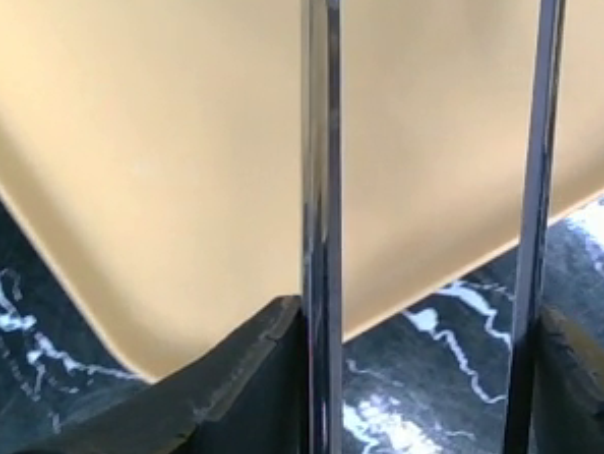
In this picture, how far from the camera is the spot at (275,402)? Measure in meters. Leave out the unit. 0.118
Guess how far the spot at (175,31) is from the lens. Measure in meters. Leave out the unit. 0.228
What's the depth of the spot at (257,184) in this frame? Measure in meters. Leave out the unit. 0.234
Let me know the depth of the spot at (273,169). Measure in meters. Leave out the unit. 0.233
If I'm looking through this camera, how far away is the spot at (588,328)? Measure in meters. Leave out the unit. 0.234
How much distance lies between the spot at (257,184) and the spot at (588,328), point to point? Measure in meters. Leave out the unit. 0.109
